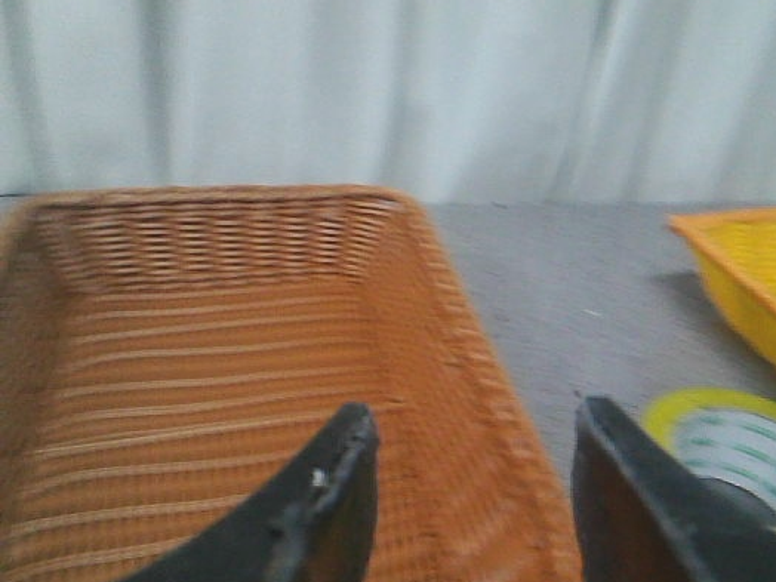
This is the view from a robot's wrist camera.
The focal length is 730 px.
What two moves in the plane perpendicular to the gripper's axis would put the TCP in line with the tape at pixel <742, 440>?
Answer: 145 mm to the right, then 144 mm down
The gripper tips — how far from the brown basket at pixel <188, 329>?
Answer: 355 mm
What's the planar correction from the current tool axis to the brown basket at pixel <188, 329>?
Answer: 163 mm to the left, then 106 mm down
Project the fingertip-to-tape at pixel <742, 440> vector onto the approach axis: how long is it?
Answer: 234 mm
